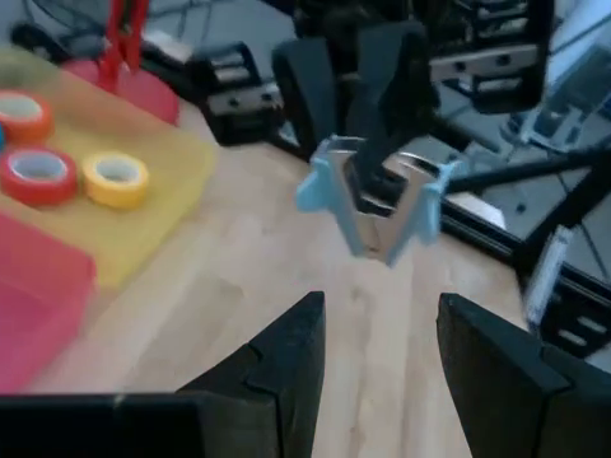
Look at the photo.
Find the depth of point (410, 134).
20.6 cm.
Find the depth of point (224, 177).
54.5 cm.
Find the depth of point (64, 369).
31.3 cm.
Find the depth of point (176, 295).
39.2 cm.
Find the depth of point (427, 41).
18.1 cm.
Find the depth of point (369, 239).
15.6 cm.
